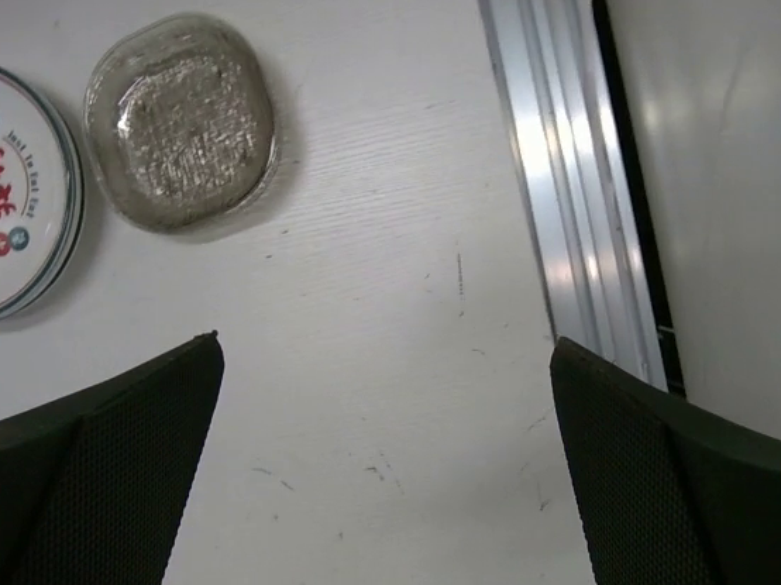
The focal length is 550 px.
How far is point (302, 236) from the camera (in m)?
0.410
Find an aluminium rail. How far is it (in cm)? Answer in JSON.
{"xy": [563, 181], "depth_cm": 38.9}
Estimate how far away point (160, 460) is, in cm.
11.2
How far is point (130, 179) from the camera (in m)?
0.415
